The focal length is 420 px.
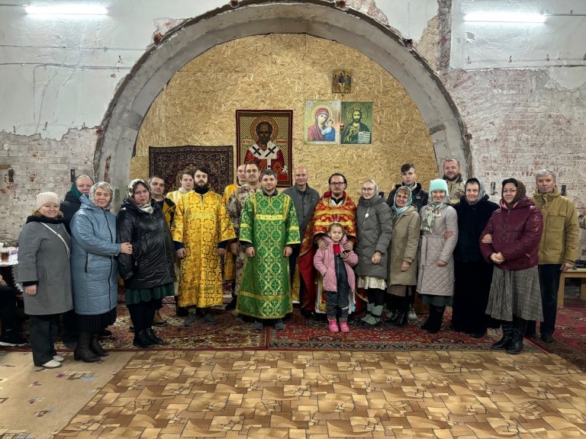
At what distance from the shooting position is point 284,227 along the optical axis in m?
4.53

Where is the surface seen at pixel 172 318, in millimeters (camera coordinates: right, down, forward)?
(-1447, 1182, 5000)

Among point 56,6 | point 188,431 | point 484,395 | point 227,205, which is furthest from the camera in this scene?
point 56,6

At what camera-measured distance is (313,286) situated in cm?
480

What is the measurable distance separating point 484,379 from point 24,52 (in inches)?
274

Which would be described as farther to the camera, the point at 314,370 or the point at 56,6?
the point at 56,6

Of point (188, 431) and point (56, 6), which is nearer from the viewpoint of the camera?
point (188, 431)

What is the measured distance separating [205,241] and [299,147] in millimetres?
2899

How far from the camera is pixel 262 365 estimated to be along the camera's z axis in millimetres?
3600

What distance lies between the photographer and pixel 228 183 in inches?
268

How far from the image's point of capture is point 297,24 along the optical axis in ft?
21.6

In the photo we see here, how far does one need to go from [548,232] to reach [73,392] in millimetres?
4568

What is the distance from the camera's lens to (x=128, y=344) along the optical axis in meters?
4.10

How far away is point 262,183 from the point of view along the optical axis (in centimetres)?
450

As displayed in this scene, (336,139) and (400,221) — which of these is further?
(336,139)

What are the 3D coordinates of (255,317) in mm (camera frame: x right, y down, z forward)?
(-401, 1061, 4523)

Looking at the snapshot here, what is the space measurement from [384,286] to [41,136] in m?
5.17

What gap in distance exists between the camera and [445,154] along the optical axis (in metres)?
6.61

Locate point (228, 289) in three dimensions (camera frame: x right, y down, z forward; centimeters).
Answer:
(-100, 110, 650)

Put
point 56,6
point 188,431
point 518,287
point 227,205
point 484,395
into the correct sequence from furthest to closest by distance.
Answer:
point 56,6, point 227,205, point 518,287, point 484,395, point 188,431

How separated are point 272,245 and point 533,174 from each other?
4.20 meters

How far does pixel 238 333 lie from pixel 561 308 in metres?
4.43

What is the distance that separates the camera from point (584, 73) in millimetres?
6074
